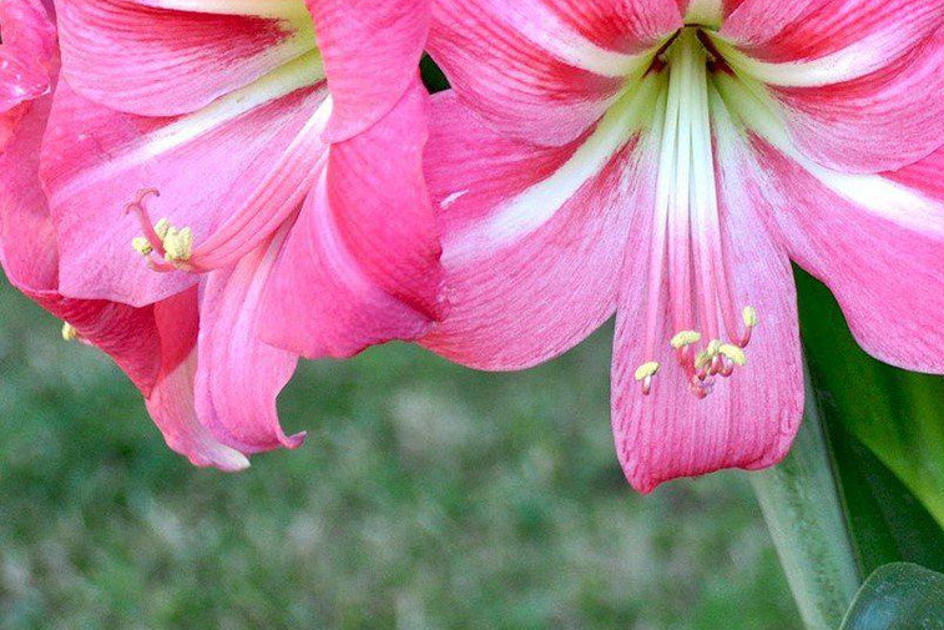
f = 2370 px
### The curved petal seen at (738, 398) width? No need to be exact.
My estimate is 4 cm.

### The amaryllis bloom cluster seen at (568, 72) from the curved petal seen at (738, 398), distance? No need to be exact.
Just about 8 cm.

